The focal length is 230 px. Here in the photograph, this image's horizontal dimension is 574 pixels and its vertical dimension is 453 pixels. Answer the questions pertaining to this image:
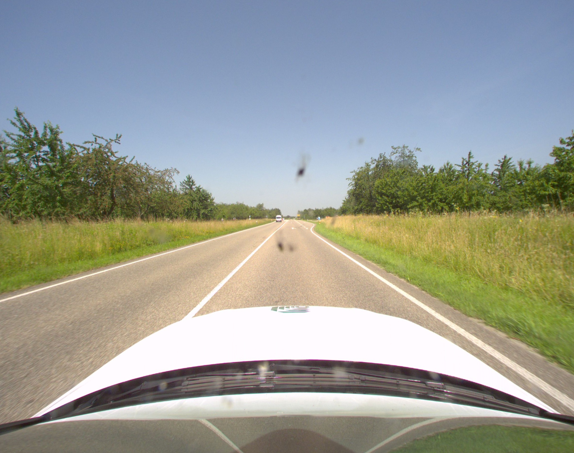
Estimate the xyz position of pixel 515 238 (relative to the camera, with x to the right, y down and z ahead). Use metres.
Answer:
(6.42, 0.32, 6.63)

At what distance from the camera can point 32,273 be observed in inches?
275

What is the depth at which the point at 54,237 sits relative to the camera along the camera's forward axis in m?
9.97

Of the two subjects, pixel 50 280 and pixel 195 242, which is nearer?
pixel 50 280

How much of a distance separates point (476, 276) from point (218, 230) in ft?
81.8

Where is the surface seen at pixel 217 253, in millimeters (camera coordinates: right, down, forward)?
(-3097, 1166, 10430)

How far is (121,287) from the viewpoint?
17.7ft

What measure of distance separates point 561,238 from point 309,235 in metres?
15.9

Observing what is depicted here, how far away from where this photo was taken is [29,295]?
16.0 ft

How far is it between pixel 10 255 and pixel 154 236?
297 inches

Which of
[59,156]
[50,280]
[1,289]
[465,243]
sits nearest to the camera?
[1,289]

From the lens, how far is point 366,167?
46.8m

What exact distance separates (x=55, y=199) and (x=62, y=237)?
9.99m

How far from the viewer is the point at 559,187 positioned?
14102 millimetres

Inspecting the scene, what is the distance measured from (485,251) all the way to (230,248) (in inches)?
401

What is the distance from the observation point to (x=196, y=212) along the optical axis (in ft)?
141

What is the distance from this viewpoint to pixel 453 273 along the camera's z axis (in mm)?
6315

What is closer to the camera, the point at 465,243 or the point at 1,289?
the point at 1,289

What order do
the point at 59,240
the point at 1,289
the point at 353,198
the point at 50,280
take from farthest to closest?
the point at 353,198
the point at 59,240
the point at 50,280
the point at 1,289

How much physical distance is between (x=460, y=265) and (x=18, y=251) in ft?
45.5

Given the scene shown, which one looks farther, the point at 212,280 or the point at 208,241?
the point at 208,241

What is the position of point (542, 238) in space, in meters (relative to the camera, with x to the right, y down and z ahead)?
(6.44, 0.29, 5.95)

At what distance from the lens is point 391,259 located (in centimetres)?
749
